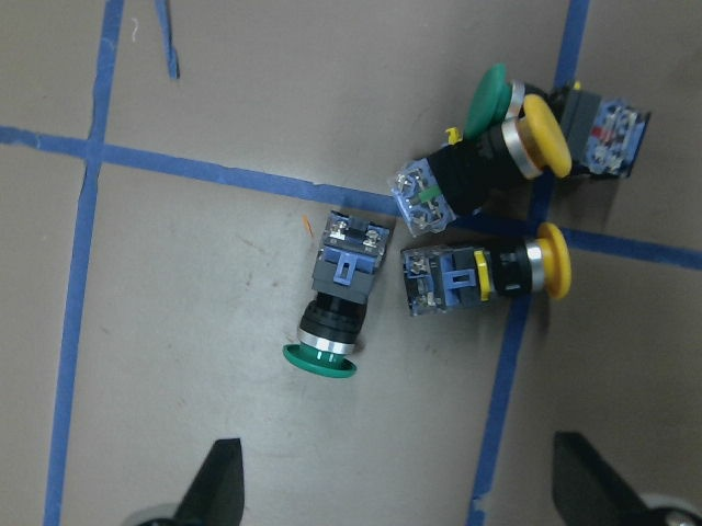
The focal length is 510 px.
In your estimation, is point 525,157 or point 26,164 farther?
point 26,164

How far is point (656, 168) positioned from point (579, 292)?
0.075 metres

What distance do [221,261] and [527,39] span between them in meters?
0.198

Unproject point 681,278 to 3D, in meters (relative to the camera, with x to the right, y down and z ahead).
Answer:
(0.173, 0.007, 0.268)

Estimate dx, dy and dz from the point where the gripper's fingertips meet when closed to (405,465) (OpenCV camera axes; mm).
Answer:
(16, 54, 124)

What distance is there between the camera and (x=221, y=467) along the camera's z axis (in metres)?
0.128

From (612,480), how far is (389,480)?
187 mm

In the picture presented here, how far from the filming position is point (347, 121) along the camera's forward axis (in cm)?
26.8

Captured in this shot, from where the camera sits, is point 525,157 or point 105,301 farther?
point 105,301

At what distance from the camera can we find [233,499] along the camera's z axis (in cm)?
13.5

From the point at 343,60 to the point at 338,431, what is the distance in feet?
0.657

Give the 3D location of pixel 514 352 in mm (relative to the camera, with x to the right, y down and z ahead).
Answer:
(87, 47, 276)

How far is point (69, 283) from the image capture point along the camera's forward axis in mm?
282

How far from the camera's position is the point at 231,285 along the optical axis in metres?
0.278

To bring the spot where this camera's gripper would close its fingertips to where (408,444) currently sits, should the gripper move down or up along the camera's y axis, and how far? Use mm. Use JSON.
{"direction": "down", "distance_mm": 42}

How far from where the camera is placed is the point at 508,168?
0.717 feet

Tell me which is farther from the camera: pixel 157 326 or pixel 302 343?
pixel 157 326

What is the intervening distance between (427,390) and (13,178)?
0.255m

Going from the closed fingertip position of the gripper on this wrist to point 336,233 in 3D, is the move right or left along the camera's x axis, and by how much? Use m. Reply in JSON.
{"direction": "left", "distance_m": 0.021}

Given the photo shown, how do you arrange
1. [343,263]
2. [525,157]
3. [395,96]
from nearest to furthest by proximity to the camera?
[525,157], [343,263], [395,96]

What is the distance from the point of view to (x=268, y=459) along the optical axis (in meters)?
0.287

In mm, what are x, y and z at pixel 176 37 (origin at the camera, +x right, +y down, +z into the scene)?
(-94, -120, 267)

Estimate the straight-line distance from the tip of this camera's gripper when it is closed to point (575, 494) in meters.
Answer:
0.054

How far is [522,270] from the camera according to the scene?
0.238 meters

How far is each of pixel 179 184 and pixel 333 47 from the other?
109 millimetres

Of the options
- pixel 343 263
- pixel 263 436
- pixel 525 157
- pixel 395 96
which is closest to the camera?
pixel 525 157

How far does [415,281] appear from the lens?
0.241 metres
